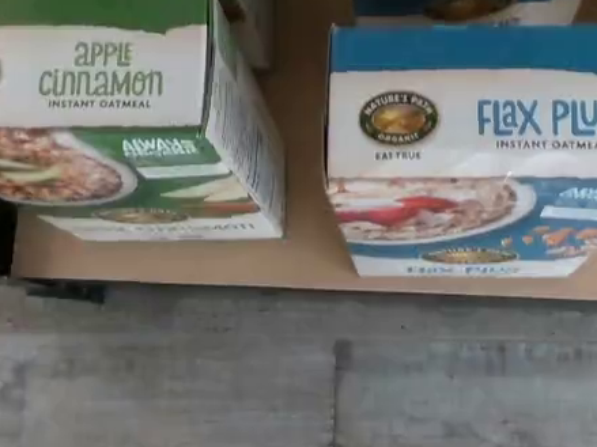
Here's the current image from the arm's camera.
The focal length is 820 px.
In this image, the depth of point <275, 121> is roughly 0.52 meters.
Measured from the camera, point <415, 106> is 0.30 meters away.
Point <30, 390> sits 0.60 meters from the camera.
